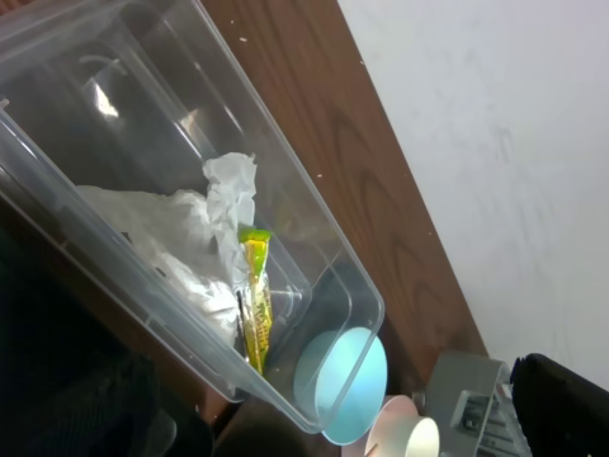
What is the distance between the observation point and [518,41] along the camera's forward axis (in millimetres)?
412

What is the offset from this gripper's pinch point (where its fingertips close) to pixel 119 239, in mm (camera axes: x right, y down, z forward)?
(-99, -28, 120)

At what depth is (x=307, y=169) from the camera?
0.460m

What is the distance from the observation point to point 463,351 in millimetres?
719

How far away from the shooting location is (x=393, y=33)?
1.569 feet

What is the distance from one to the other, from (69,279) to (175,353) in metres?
0.100

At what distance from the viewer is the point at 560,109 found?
1.431 feet

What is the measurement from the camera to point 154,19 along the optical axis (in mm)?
269

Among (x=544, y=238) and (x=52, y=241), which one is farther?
(x=544, y=238)

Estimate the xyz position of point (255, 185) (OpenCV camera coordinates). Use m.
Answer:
(-0.041, -0.036, 0.354)

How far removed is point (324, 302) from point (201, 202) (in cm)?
16.6

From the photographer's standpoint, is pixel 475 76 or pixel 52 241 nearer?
pixel 52 241

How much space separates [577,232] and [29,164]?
592 mm

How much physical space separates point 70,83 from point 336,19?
328 millimetres

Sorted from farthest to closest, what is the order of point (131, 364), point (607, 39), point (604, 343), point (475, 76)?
point (604, 343)
point (475, 76)
point (607, 39)
point (131, 364)

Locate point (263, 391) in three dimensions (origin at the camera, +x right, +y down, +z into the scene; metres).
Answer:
(-0.028, 0.110, 0.281)

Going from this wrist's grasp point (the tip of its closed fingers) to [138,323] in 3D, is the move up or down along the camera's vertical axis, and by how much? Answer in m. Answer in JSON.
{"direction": "down", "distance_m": 0.038}

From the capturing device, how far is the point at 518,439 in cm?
57.1

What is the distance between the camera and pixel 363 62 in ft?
1.746

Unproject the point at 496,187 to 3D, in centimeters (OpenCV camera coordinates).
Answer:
(26.3, -5.6, 54.4)

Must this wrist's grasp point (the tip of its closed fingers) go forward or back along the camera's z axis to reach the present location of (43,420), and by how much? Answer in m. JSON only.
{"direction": "back", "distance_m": 0.028}

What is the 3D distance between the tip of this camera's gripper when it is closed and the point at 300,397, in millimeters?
342

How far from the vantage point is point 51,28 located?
0.686 ft

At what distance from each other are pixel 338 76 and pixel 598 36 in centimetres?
27.3

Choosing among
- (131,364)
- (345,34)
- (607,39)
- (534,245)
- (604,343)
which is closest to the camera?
(131,364)

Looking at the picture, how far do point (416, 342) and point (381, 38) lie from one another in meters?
0.424
